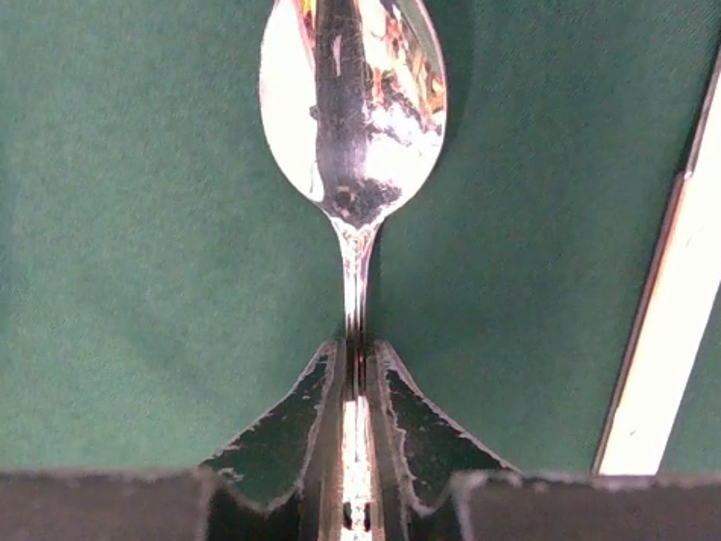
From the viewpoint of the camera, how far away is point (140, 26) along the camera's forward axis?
0.423 feet

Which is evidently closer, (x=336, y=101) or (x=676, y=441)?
(x=336, y=101)

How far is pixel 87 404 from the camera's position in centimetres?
16.4

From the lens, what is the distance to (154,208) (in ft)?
0.469

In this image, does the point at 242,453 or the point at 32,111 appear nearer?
the point at 242,453

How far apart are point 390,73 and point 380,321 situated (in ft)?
0.186

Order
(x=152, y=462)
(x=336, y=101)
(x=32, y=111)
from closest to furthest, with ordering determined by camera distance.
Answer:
(x=336, y=101) → (x=32, y=111) → (x=152, y=462)

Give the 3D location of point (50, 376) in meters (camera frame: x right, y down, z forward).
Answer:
(-0.077, 0.026, 0.162)

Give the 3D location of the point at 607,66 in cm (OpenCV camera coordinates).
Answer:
(4.6, -3.8, 12.2)

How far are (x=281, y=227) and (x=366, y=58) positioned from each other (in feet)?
0.144

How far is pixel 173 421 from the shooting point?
6.44 inches

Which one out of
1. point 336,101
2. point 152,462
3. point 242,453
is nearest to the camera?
point 242,453

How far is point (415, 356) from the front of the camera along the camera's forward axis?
5.89 inches

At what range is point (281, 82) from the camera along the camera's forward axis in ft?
0.379

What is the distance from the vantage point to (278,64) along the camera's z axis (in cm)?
11.5

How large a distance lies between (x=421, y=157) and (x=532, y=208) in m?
0.030

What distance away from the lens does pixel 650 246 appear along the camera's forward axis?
5.30 inches

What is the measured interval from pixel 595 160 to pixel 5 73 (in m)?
0.121

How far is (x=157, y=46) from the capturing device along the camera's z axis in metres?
0.130

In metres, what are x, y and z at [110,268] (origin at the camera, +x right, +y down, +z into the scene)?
(-0.057, 0.000, 0.149)

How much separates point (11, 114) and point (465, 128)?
0.311ft

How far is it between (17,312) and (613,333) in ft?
0.453

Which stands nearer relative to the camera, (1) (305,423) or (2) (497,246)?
(1) (305,423)
